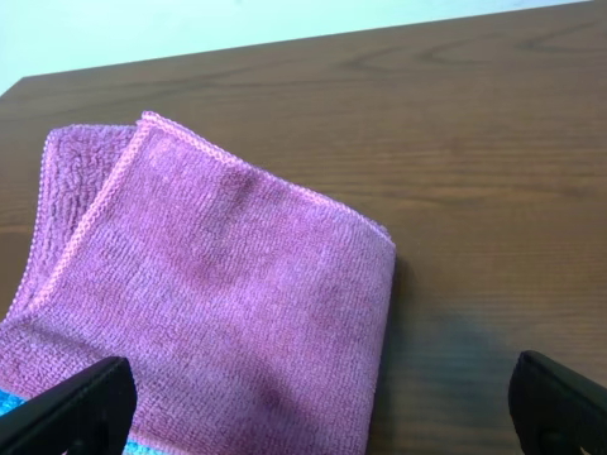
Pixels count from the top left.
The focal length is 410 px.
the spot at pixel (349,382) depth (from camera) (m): 0.165
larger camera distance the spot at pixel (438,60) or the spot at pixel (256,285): spot at pixel (438,60)
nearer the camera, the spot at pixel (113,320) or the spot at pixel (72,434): spot at pixel (72,434)
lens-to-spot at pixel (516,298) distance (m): 0.242
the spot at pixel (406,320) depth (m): 0.246
